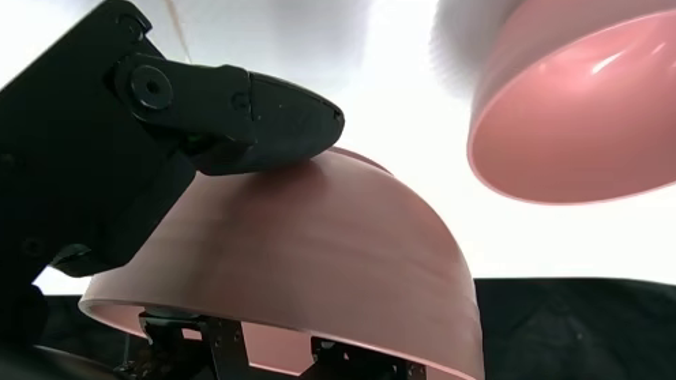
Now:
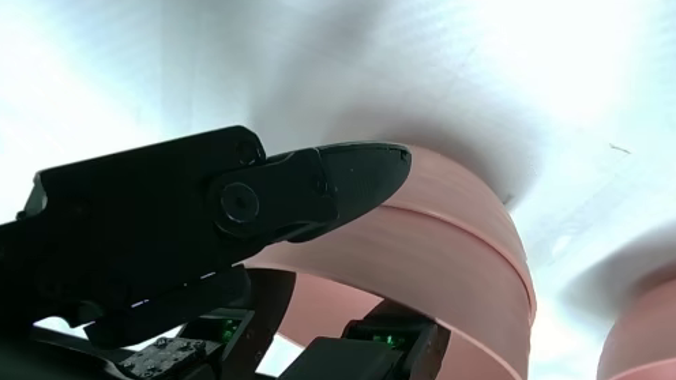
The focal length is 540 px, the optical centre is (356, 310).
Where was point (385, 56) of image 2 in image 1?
out of view
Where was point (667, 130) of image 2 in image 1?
out of view
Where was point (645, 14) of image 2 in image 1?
out of view
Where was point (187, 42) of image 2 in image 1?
out of view
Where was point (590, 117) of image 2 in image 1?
out of view
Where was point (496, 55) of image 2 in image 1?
out of view
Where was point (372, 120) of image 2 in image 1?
out of view
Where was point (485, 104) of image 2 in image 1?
out of view
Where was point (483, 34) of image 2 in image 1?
out of view
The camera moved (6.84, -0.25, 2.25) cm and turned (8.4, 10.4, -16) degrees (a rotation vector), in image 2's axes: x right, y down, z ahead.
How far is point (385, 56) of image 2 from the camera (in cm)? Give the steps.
Same point in image 1: out of view, so can't triangulate
Depth by eye ≈ 19.1 cm
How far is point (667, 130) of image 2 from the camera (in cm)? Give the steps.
Same point in image 1: out of view, so can't triangulate
Depth by eye ≈ 19.9 cm
